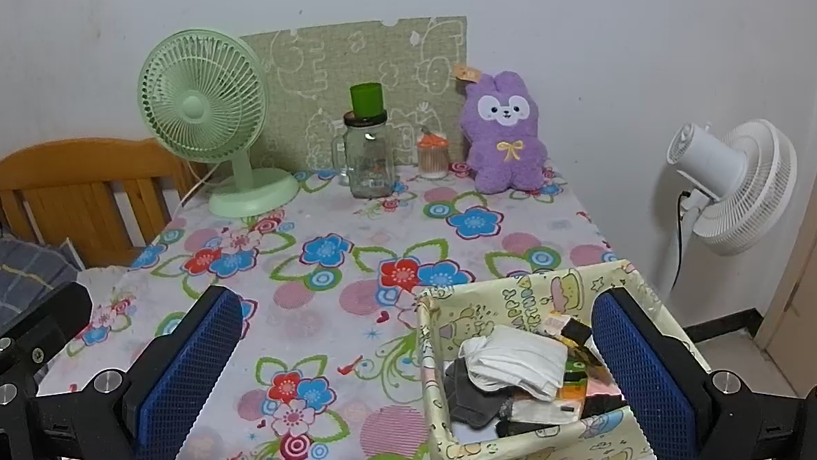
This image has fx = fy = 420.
[request] Is it true that the white floor fan at (741,174) is anywhere but the right half of the image?
[reply] no
[request] After mirroring the image left-to-right, would the purple plush at (508,153) sit to the right or left of the white floor fan at (741,174)?
[reply] right
